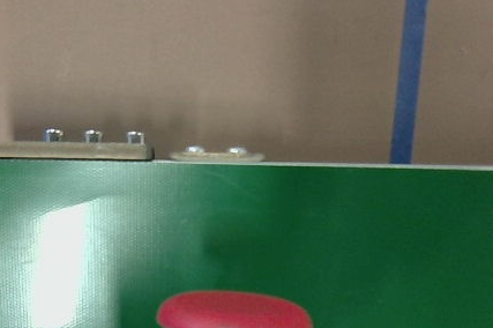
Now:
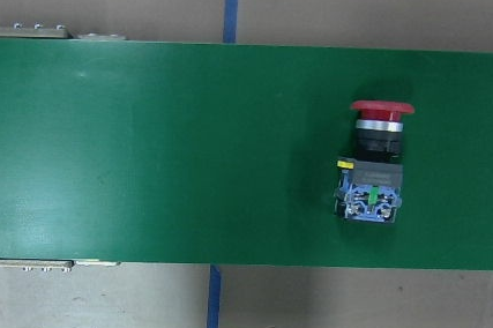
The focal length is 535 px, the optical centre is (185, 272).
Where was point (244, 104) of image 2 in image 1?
[484, 273]
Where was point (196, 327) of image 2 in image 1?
out of view
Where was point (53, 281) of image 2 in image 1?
out of view
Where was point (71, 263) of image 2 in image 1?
out of view
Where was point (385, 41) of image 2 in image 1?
out of view
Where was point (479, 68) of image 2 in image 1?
out of view
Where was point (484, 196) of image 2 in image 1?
out of view
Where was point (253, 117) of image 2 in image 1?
out of view
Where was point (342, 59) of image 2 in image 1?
out of view
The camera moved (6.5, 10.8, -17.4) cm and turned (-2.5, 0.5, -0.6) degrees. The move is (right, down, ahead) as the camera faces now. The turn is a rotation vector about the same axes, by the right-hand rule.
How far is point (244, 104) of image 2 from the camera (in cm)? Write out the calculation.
In image 1: (484, 273)
Lens distortion: small
Corrected for the turn = (484, 273) rotated by (2.5, -0.5, 0.6) degrees = (478, 253)
Shift in x = 478 − 244 = 234 px
Pixels from centre = 478 − 185 = 293 px
Depth = (focal length × move right − pixels from centre × move ahead) / shift = (535 × 6.5 − 293 × (-17.4)) / 234 = (3477.5 − (-5098.2)) / 234 = 8575.7 / 234 = 36.6 cm
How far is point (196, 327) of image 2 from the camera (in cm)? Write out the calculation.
In image 1: out of view, so can't triangulate
Depth ≈ 46.8 cm
